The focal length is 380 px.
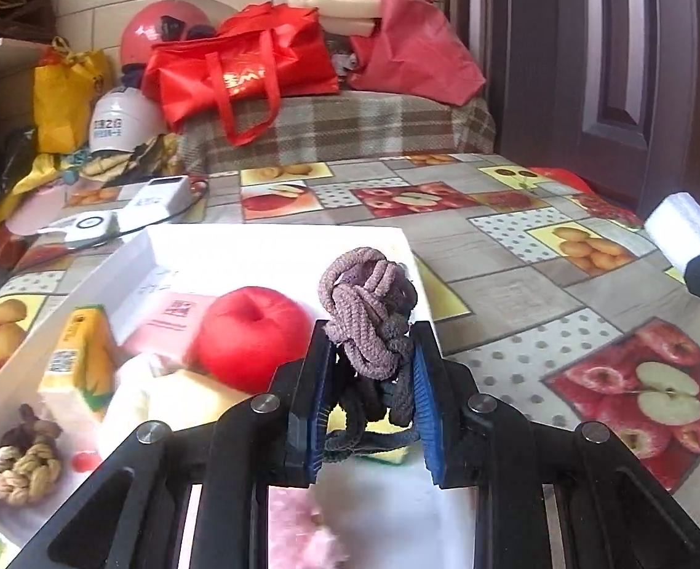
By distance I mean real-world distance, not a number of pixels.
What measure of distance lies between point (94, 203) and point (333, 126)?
506mm

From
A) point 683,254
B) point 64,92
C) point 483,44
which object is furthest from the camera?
point 483,44

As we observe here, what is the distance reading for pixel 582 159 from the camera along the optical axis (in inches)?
31.60

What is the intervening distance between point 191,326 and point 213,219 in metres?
0.273

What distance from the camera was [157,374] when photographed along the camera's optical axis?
170mm

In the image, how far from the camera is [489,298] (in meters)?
0.308

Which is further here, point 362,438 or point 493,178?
point 493,178

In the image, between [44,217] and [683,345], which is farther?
[44,217]

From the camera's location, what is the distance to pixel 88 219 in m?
0.413

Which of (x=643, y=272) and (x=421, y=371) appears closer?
(x=421, y=371)

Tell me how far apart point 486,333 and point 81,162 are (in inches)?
35.29

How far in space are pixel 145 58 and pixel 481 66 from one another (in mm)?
848

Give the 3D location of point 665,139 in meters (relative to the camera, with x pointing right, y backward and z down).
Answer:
(0.662, -0.542, -0.283)

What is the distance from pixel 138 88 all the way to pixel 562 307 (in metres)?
0.919

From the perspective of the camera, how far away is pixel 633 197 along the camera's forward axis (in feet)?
2.221

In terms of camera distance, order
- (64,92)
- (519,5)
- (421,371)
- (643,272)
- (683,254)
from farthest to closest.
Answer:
(519,5), (64,92), (643,272), (683,254), (421,371)

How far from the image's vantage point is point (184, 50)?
616 mm

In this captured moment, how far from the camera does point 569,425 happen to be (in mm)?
185

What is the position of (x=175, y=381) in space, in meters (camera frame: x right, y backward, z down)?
(-0.078, -0.154, 0.045)

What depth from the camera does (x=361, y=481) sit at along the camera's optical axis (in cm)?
16.6

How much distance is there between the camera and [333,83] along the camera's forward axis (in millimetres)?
755

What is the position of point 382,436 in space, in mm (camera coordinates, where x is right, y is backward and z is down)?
(9, -108, 46)

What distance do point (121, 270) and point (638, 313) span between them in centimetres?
45.8
